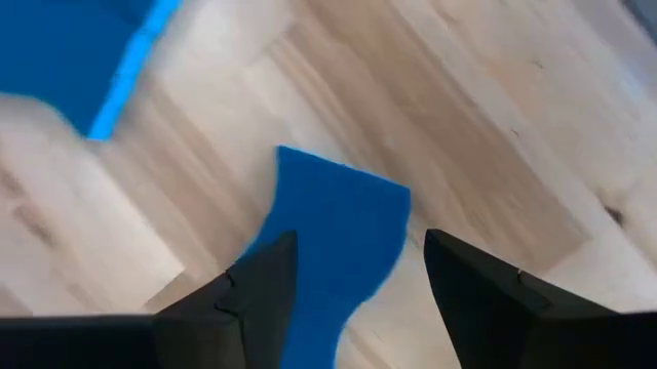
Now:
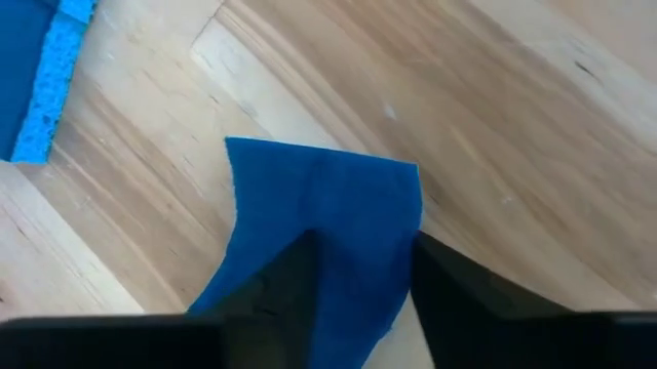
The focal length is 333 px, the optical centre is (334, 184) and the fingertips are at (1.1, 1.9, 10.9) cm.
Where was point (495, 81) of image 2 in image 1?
[462, 132]
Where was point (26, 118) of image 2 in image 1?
[105, 106]
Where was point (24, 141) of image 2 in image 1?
[100, 122]
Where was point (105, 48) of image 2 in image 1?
[171, 57]
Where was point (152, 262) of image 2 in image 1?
[196, 234]
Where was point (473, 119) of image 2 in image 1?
[444, 156]
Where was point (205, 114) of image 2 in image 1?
[249, 122]
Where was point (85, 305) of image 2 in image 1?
[137, 262]
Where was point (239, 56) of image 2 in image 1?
[280, 83]
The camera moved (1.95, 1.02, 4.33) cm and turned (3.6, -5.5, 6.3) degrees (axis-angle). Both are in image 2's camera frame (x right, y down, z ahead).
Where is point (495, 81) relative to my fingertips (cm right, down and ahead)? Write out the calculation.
Match in image 1: (462, 132)
Lens distortion: small
Without the rotation = (462, 132) rotated by (-3.6, 5.5, -6.3) degrees = (493, 136)
Shift in y = 136 - 81 = 55 px
Pixels from centre = 136 - 184 = -48 px
Depth = (focal length * move down - pixels from centre * move ahead) / shift = (333 * 1.02 - (-48) * 4.33) / 55 = (339.66 - (-207.84)) / 55 = 547.5 / 55 = 10.0 cm
Right of the camera = (x - centre x) * depth / focal length = (495 - 334) * 10.0 / 333 = 4.8 cm
Down from the camera = (y - centre y) * depth / focal length = (81 - 184) * 10.0 / 333 = -3.1 cm
Offset = (right, down, depth) - fingertips = (4.8, -3.1, 10.0) - (1.1, 1.9, 10.9) = (3.7, -5.0, -0.9) cm
Between the fingers? no
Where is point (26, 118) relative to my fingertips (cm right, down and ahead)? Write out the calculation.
Match in image 1: (105, 106)
Lens distortion: small
Without the rotation = (105, 106) rotated by (-3.6, 5.5, -6.3) degrees = (146, 154)
Shift in x = 146 - 26 = 120 px
Pixels from centre = 146 - 334 = -188 px
Depth = (focal length * move right - pixels from centre * move ahead) / shift = (333 * 1.95 - (-188) * 4.33) / 120 = (649.35 - (-814.04)) / 120 = 1463.39 / 120 = 12.2 cm
Right of the camera ≈ -11.5 cm
Down from the camera ≈ -2.5 cm
Offset = (right, down, depth) - fingertips = (-11.5, -2.5, 12.2) - (1.1, 1.9, 10.9) = (-12.6, -4.4, 1.3) cm
Between the fingers? no
